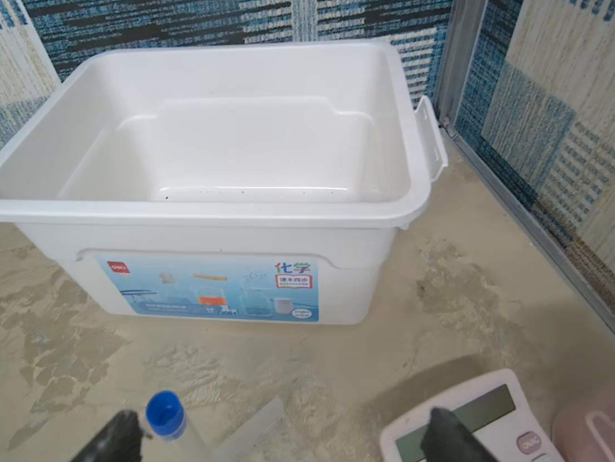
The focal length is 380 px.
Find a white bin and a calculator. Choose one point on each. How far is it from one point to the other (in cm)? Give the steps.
White bin: pixel (217, 180), depth: about 49.4 cm
Calculator: pixel (487, 403), depth: about 27.9 cm
Gap across the image: about 29.6 cm
Depth gap = 49.4 - 27.9 = 21.5 cm
Total distance = sqrt(gap across the image^2 + depth gap^2) = sqrt(29.6^2 + 21.5^2) = 36.6 cm
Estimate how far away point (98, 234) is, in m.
0.28
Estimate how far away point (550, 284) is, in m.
0.38
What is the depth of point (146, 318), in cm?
39.2
